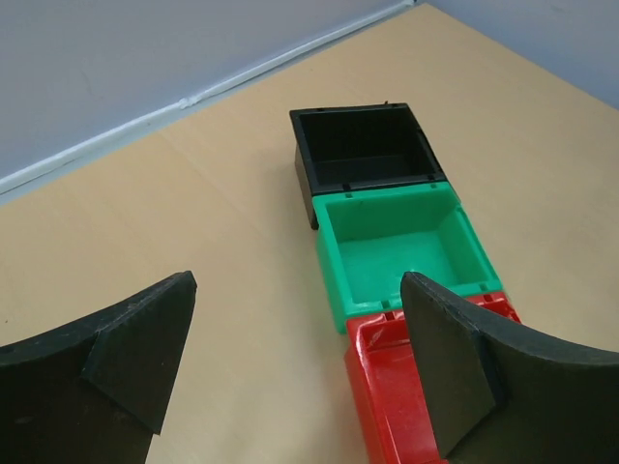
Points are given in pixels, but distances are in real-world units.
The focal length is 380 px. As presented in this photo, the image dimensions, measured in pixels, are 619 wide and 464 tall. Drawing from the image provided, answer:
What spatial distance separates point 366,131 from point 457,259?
0.605 feet

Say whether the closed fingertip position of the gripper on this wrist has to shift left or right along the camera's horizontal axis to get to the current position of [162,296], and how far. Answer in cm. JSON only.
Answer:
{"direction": "left", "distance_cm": 4.2}

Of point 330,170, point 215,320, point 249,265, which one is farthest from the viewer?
point 330,170

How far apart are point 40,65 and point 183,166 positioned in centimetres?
16.6

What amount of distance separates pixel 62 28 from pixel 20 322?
11.15 inches

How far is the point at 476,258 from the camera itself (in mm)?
378

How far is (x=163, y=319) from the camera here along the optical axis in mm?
121

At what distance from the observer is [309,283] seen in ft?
1.281

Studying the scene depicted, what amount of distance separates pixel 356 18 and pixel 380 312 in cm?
58.0

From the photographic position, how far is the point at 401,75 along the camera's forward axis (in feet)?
1.963

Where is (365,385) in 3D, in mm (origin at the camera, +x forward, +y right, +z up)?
(276, 39, -108)

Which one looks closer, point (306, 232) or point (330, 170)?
point (306, 232)

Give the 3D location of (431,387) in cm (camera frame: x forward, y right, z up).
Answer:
(11.7, 3.7, -4.7)

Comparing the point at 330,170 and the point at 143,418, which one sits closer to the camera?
the point at 143,418

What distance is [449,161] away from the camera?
0.506m

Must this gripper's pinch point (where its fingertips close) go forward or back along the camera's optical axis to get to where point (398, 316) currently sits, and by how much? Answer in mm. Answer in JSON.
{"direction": "forward", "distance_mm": 153}

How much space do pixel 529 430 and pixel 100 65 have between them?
1.628 feet

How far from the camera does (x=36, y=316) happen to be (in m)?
0.344

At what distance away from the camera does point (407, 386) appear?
347 millimetres

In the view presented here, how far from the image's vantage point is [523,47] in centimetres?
67.9

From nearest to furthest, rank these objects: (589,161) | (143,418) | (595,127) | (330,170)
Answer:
(143,418)
(330,170)
(589,161)
(595,127)

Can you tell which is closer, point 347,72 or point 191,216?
point 191,216

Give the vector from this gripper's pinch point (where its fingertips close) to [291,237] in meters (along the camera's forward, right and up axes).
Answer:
(0.269, -0.017, 0.016)

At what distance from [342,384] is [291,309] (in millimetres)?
84

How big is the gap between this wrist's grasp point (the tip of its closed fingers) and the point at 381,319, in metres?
0.170

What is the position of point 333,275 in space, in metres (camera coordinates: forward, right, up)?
(0.330, 0.018, -0.033)

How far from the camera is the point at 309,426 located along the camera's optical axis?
320 millimetres
